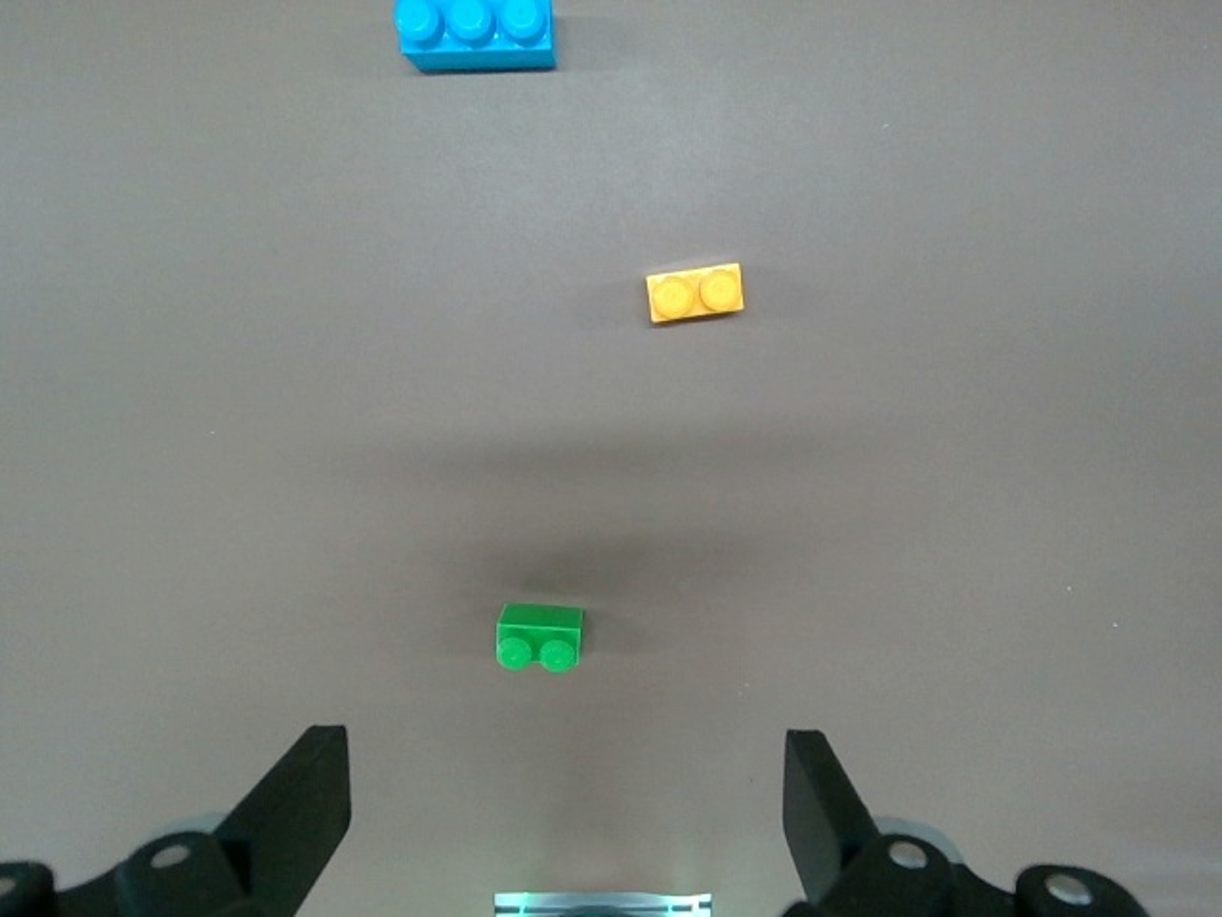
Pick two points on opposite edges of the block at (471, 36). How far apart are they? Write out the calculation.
Actual size ≈ 9.3 cm
Opposite edges: (400, 36), (552, 36)
Size in pixels = 552 - 400 = 152 px
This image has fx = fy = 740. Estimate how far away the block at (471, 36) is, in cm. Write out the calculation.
Depth = focal length * actual size / size in pixels = 740 * 9.3 / 152 = 45.3 cm
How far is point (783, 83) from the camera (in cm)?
49.4
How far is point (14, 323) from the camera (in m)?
0.533
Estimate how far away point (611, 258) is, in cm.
52.3
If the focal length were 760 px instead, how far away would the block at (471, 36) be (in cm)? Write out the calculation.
Depth = focal length * actual size / size in pixels = 760 * 9.3 / 152 = 46.5 cm
